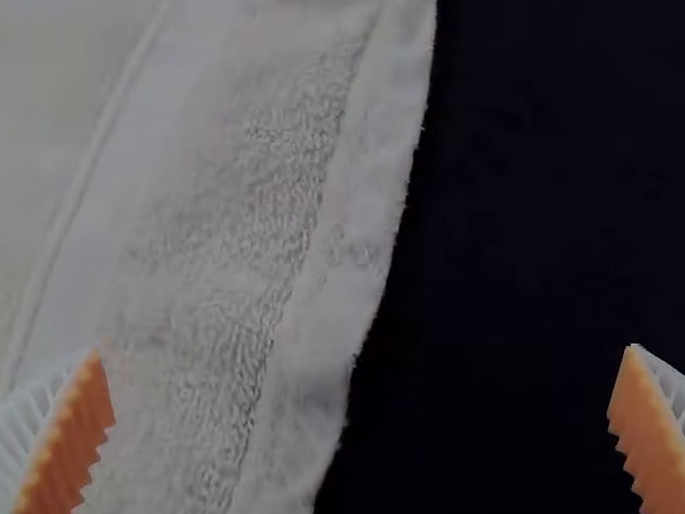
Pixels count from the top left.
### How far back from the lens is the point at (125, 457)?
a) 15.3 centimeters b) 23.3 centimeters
a

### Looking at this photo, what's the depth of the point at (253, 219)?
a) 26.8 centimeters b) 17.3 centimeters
b

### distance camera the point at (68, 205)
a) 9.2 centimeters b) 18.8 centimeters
b

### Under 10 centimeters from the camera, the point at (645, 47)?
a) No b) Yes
a

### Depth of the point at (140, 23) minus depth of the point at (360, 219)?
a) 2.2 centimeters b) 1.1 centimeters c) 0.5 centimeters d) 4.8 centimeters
d

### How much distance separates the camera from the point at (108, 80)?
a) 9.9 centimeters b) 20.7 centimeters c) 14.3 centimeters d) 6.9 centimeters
b

